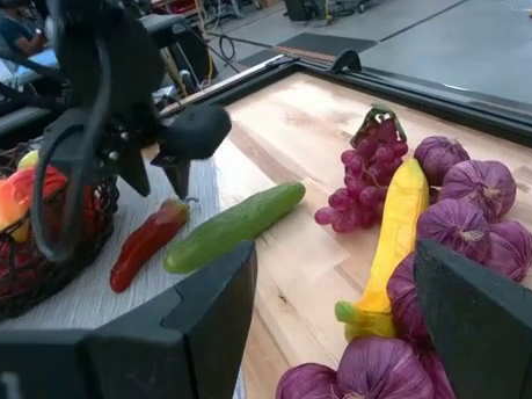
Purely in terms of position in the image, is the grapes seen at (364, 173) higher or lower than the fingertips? Higher
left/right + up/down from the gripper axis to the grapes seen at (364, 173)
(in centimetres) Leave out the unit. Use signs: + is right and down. [5.0, 5.5]
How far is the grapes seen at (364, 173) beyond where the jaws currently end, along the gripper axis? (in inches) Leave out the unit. 9.9
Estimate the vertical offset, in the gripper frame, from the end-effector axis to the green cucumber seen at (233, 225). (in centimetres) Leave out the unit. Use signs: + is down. 11.0
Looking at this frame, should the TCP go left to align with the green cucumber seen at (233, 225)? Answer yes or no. Yes
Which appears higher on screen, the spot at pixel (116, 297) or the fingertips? The fingertips
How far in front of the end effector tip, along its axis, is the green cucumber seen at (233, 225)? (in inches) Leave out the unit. 9.8
